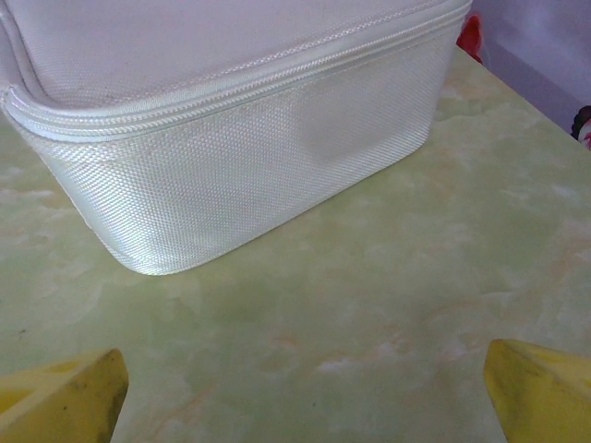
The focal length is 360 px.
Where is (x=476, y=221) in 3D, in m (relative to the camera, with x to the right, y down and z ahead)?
(0.101, -0.001, 0.202)

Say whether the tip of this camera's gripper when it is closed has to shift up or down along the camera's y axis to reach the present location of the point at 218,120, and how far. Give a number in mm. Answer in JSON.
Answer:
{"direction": "up", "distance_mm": 74}

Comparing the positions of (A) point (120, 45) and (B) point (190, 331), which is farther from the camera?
(B) point (190, 331)

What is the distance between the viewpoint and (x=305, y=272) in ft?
0.595

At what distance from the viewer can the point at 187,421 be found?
0.138 metres

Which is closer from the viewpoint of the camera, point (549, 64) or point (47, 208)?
point (47, 208)

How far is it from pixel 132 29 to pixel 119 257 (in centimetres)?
10.2

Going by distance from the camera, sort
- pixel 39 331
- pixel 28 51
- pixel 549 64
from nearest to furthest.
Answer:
pixel 28 51, pixel 39 331, pixel 549 64

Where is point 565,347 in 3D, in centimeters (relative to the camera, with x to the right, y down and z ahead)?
(11.7, 5.5, 15.5)

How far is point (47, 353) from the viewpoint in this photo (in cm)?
15.6

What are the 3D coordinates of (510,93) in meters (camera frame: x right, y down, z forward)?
(0.171, -0.104, 0.287)

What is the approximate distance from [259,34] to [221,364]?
0.136 meters

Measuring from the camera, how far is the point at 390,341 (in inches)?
6.23

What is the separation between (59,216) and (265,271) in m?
0.128

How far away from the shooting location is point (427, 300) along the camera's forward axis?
170 mm

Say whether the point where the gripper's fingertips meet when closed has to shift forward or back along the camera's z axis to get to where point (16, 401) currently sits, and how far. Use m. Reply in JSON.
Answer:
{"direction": "back", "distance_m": 0.021}

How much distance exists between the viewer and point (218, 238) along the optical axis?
17.8 cm

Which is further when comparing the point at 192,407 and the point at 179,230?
the point at 179,230

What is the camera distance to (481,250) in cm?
18.9

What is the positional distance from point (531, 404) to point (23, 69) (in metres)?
0.186

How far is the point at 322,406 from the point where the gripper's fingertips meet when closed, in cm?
6.1

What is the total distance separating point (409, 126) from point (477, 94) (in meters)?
0.116

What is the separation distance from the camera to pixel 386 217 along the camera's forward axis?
0.204 meters

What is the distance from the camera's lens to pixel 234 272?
0.595 feet

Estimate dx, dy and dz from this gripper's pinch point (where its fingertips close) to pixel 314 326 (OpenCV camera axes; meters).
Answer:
(0.006, 0.011, 0.070)

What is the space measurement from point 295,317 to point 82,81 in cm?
12.5

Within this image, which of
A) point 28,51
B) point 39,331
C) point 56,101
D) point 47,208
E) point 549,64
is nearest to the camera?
point 56,101
